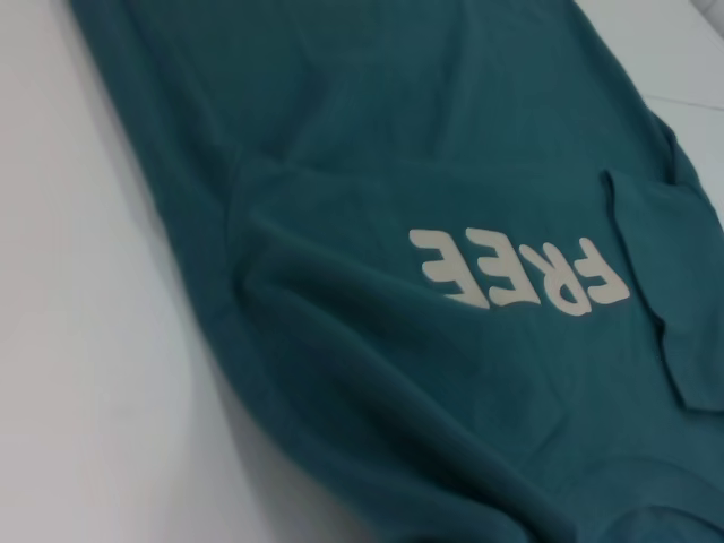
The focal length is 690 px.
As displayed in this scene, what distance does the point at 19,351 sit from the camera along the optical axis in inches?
9.49

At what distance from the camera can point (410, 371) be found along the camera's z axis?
30.5 centimetres

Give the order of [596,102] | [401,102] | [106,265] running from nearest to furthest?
[106,265] < [401,102] < [596,102]

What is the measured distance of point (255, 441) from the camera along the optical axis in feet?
0.85

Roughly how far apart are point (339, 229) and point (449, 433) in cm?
11.9

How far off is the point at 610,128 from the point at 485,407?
336 millimetres

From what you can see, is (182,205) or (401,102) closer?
(182,205)

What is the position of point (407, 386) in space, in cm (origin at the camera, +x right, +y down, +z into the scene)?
(2.1, 4.4, 27.4)

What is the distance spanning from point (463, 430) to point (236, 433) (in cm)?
8.8

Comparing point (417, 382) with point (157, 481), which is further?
point (417, 382)

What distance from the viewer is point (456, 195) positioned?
1.331 ft

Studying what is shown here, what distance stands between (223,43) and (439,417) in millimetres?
252

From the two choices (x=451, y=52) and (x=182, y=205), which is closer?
(x=182, y=205)

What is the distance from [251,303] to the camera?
0.937 feet

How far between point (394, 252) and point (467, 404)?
8.6 cm

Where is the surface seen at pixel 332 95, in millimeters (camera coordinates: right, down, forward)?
(-14, -108, 413)

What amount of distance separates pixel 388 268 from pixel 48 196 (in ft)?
0.51

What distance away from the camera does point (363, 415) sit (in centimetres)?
27.3

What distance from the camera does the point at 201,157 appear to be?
13.13 inches

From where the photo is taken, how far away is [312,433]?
265mm

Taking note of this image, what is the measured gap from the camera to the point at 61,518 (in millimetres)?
214

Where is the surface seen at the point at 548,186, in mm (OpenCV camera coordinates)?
(128, -60, 459)

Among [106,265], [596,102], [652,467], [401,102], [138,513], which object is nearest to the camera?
[138,513]
